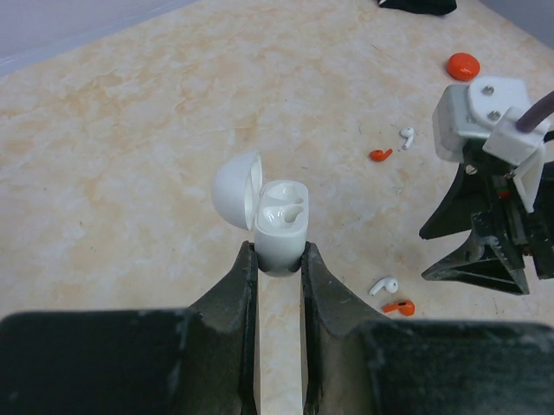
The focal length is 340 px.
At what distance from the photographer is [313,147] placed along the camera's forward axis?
1.417ft

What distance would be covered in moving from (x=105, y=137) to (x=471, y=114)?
388 millimetres

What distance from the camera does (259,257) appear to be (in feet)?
0.426

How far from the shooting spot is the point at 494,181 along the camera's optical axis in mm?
209

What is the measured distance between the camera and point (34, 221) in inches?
13.79

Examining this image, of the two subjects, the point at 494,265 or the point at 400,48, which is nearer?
the point at 494,265

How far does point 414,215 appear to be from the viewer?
0.404 meters

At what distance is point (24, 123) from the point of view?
0.402 m

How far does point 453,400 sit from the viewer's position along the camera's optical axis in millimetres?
30

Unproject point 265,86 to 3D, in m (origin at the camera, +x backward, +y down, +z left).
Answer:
(-0.470, -0.169, 0.022)

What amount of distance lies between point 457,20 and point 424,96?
0.720 ft

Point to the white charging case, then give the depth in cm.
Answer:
(281,228), 12.3 cm

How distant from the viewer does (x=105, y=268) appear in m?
0.337

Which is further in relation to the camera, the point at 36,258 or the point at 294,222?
the point at 36,258

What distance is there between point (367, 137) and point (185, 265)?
0.922 feet

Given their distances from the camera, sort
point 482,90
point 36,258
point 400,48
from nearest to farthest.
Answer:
point 482,90 < point 36,258 < point 400,48

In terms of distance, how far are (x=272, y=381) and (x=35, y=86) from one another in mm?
456

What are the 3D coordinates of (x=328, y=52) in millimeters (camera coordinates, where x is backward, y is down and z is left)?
(-517, -240, -72)
